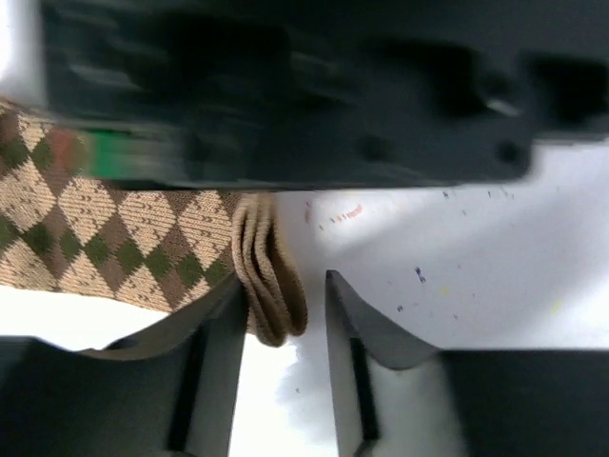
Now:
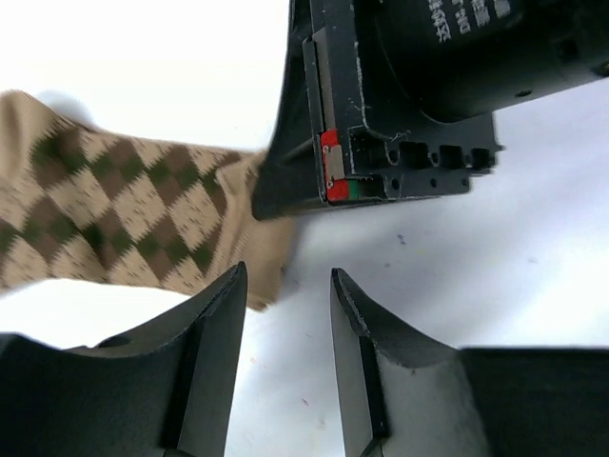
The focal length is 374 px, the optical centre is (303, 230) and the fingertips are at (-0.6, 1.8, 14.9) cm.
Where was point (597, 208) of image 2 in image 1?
out of view
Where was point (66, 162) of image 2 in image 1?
[5, 154]
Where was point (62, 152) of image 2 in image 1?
[1, 143]
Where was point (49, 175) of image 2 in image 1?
out of view
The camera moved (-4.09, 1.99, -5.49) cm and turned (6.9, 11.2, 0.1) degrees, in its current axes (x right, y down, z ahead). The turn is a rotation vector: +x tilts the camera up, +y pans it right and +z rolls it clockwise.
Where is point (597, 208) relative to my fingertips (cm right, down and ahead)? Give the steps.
Same point in image 1: out of view, so can't triangulate
Depth by eye ≈ 20.7 cm
Right of the camera ≈ 16.5 cm
Down from the camera ≈ -1.3 cm
From the fingertips = (right, down, depth) - fingertips = (16.5, -1.3, 20.7) - (-0.6, 1.8, 14.9) = (17.1, -3.1, 5.8) cm
Would the fingertips close on that exact spot? no
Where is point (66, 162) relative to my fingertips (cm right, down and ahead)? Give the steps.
Same point in image 1: (5, 154)
Lens distortion: small
Corrected for the turn = (5, 154) rotated by (-6.9, -11.2, -0.1) degrees = (-131, 190)
Disparity in x = -131 - 66 = -197 px
Pixels from centre = -131 - 303 = -434 px
Depth = (focal length · move right - pixels from centre · move ahead) / disparity = (374 · (-4.09) - (-434) · (-5.49)) / (-197) = (-1529.66 - 2382.66) / (-197) = -3912.32 / (-197) = 19.9 cm
Right of the camera ≈ -12.8 cm
Down from the camera ≈ -3.7 cm
From the fingertips = (right, down, depth) - fingertips = (-12.8, -3.7, 19.9) - (-0.6, 1.8, 14.9) = (-12.2, -5.5, 5.0) cm
Would the fingertips close on that exact spot? no
